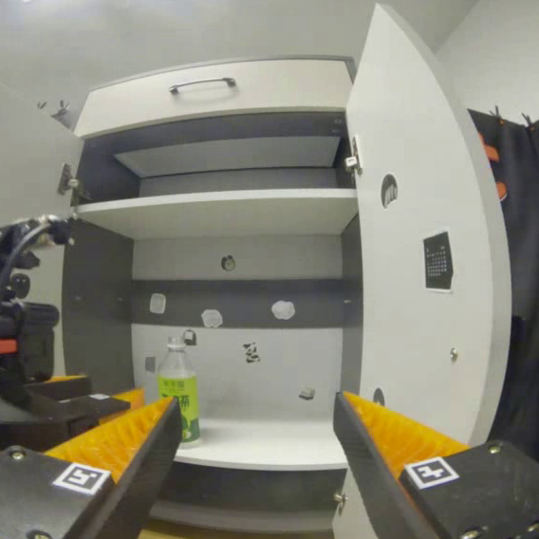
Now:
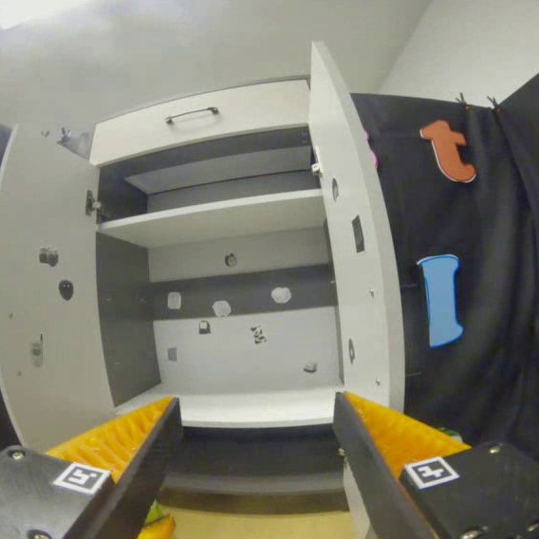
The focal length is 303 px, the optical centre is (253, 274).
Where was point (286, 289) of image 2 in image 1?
[289, 304]
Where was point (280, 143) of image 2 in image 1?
[305, 130]
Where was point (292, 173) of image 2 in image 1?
[314, 168]
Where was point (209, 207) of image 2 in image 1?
[210, 196]
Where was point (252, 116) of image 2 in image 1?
[277, 92]
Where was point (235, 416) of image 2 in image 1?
[216, 450]
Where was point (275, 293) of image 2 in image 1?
[277, 307]
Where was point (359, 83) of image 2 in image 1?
hidden
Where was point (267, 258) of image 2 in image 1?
[270, 265]
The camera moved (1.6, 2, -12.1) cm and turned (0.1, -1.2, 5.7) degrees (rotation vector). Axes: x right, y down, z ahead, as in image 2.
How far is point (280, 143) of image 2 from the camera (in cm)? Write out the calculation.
In image 1: (305, 130)
Lens distortion: too large to triangulate
Estimated depth ≈ 60.8 cm
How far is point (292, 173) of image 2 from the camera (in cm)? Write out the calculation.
In image 1: (314, 168)
Lens distortion: too large to triangulate
Estimated depth ≈ 78.6 cm
